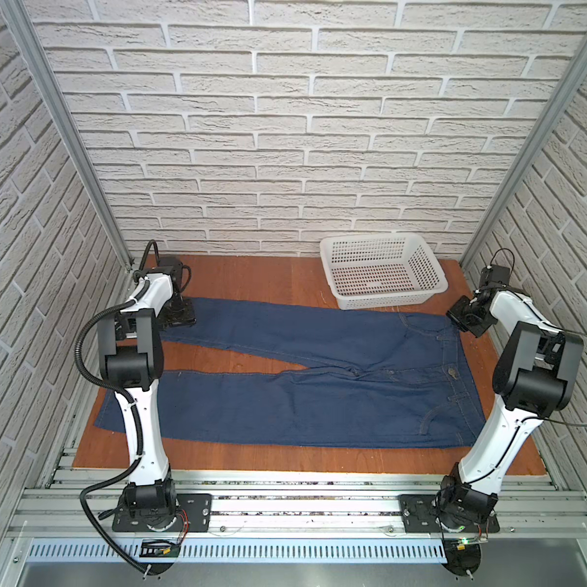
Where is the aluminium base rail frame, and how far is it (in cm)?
(408, 505), 76.5 cm
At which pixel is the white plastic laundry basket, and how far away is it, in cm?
(397, 269), 122.9 cm
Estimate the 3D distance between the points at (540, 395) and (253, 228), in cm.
88.8
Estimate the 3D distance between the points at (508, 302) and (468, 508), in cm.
40.0
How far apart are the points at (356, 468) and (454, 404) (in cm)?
31.2
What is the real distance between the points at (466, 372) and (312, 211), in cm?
65.1
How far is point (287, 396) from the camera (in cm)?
92.4
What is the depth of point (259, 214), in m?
1.143
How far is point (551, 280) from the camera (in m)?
0.892
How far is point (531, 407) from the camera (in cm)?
58.3
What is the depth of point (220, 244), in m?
1.232
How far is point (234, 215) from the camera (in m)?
1.141
